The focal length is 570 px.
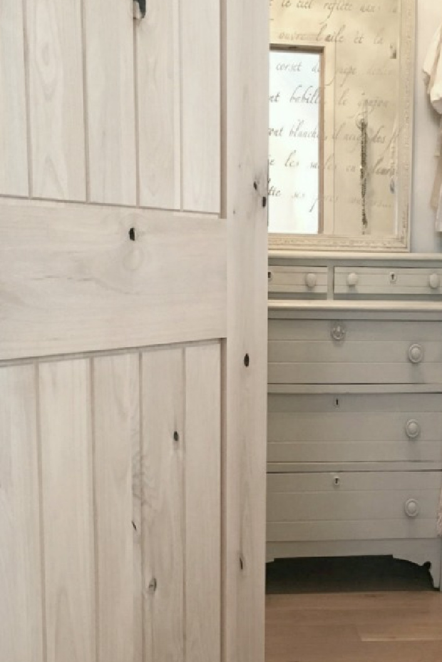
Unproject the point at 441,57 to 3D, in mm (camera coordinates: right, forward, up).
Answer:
(728, 1810, 904)

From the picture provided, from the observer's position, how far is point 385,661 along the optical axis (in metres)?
1.53

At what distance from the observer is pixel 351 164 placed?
195 cm

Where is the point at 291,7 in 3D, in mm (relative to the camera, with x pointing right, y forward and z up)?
(242, 1853, 1109)

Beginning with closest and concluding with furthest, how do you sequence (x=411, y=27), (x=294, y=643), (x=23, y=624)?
1. (x=23, y=624)
2. (x=294, y=643)
3. (x=411, y=27)

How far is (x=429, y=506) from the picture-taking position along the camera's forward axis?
1777mm

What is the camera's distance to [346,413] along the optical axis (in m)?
1.74

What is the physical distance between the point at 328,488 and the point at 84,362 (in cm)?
127

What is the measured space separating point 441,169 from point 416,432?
2.97ft

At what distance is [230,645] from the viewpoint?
88 cm

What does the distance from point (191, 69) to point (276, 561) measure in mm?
1709

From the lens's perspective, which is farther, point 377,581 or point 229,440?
point 377,581

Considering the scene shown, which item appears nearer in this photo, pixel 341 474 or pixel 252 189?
pixel 252 189

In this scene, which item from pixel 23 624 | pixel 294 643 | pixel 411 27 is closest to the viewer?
pixel 23 624

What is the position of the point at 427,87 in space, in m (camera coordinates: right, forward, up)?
(0.73, 1.94, 0.86)

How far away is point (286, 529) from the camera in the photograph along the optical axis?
5.80 ft

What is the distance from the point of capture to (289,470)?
1.74 m

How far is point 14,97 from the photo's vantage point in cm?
56

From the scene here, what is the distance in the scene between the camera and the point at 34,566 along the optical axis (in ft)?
2.08

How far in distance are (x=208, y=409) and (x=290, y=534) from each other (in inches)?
43.5

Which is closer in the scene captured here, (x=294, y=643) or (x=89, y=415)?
(x=89, y=415)

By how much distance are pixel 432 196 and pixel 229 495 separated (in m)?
1.55

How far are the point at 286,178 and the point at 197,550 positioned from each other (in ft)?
4.65
